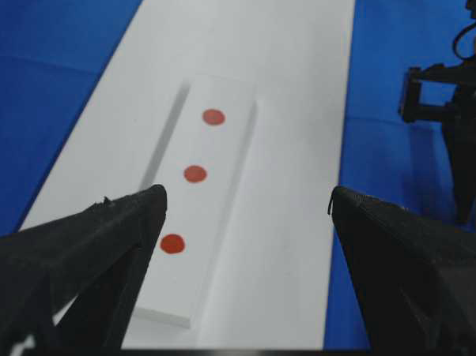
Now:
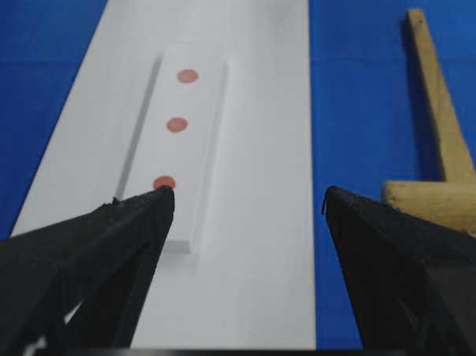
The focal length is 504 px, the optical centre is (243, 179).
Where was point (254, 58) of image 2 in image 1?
[285, 103]
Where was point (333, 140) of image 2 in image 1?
hidden
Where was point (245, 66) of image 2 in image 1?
[275, 112]
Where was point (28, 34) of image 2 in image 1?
[48, 32]
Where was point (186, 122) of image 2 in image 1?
[205, 173]
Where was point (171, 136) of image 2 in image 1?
[188, 186]
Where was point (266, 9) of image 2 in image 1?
[305, 47]
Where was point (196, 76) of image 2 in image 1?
[222, 119]
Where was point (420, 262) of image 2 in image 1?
on the gripper
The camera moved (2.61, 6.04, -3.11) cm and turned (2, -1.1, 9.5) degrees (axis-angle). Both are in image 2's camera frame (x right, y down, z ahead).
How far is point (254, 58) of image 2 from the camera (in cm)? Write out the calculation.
In image 1: (285, 103)
Lens distortion: small
Without the rotation = (285, 103) rotated by (-2, 1.1, -9.5) degrees = (283, 114)
Parallax in y = 114 - 58 = 56 px
Pixels from centre = 114 - 179 = -65 px
Depth = (focal length · move down - pixels from centre · move ahead) / parallax = (504 · 6.04 - (-65) · (-3.11)) / 56 = (3044.16 - 202.15) / 56 = 2842.01 / 56 = 50.8 cm
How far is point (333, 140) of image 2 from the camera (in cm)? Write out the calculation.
In image 1: hidden, so can't triangulate
Depth by eye ≈ 42.7 cm
